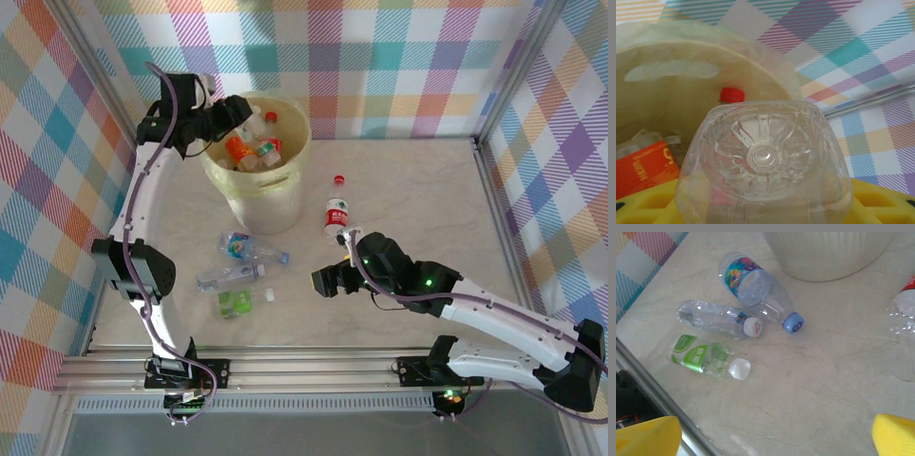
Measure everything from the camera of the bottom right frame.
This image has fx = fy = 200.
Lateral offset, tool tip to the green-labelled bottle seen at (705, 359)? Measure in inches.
left by 4
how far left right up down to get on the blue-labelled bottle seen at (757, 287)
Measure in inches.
left by 1, up by 1
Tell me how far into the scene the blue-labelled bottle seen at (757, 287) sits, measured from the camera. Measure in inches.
12
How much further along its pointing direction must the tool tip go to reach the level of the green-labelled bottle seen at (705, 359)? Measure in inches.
8
